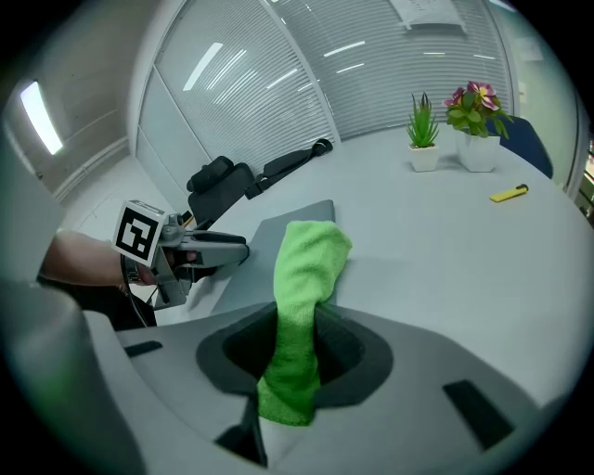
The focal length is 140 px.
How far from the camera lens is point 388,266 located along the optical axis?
116 mm

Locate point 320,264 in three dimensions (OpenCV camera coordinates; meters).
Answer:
(0.020, 0.024, 0.110)

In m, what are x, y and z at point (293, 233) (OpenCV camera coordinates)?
(-0.002, -0.001, 0.120)

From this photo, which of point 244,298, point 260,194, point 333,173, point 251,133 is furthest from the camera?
point 251,133

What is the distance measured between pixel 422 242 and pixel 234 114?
117.7 cm

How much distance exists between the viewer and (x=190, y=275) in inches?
7.69

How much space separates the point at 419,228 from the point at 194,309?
0.35 meters

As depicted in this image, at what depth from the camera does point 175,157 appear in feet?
4.05

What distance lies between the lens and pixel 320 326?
0.283 ft

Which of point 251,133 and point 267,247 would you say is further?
point 251,133

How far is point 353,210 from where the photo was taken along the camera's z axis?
0.664ft

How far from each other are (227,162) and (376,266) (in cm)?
116.4

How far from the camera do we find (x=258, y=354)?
0.237ft

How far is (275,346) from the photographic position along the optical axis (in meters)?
0.09

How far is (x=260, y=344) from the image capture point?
0.244ft

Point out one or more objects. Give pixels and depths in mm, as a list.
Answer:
- soft green cloth (304, 278): 106 mm

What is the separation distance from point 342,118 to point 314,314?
0.87 m

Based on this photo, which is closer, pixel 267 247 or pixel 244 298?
pixel 244 298
